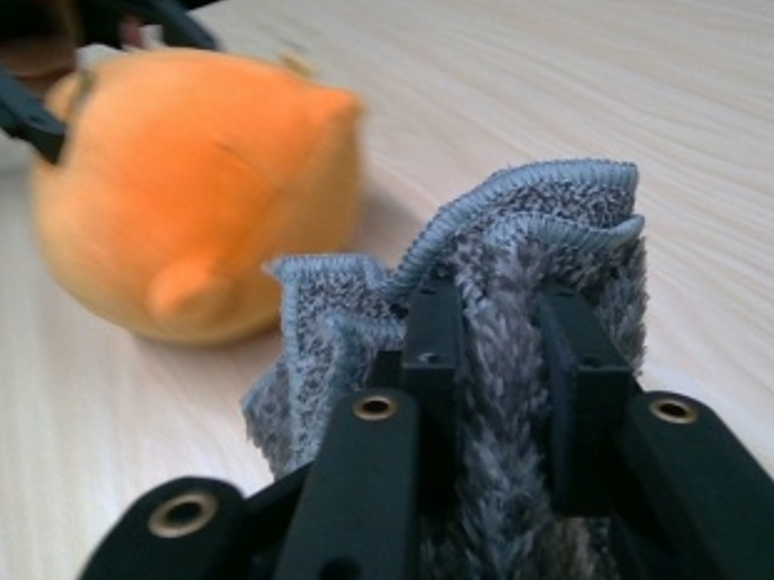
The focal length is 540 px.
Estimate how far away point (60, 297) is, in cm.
26.4
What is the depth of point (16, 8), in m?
0.239
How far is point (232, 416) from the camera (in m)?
0.203
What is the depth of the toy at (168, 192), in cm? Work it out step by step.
Real size ~ 12.0 cm
Edges: (33, 170), (355, 224)
Size in the image = sqrt((355 - 33)**2 + (224 - 170)**2) = 326 px
Depth = focal length * real size / size in the image = 540 * 12.0 / 326 = 19.9 cm
